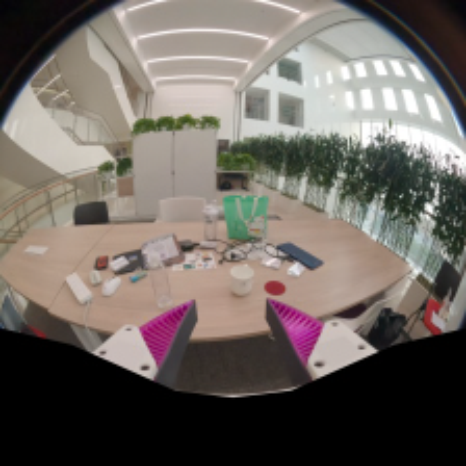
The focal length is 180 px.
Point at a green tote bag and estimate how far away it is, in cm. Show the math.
Location: (244, 215)
Opposite edges: (225, 217), (265, 217)
Span in the image = 265 - 225 = 40 px
Physical span ≈ 23.9 cm
Depth = focal length · physical span / span in the image = 180 · 23.9 / 40 = 107.5 cm
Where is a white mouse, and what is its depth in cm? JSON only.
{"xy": [111, 286], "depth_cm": 58.9}
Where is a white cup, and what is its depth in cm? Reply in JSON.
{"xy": [242, 275], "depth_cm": 68.2}
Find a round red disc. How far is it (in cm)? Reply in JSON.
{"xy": [275, 288], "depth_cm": 71.8}
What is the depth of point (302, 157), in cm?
339.2
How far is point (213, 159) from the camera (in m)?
3.15
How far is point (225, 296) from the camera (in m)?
0.67
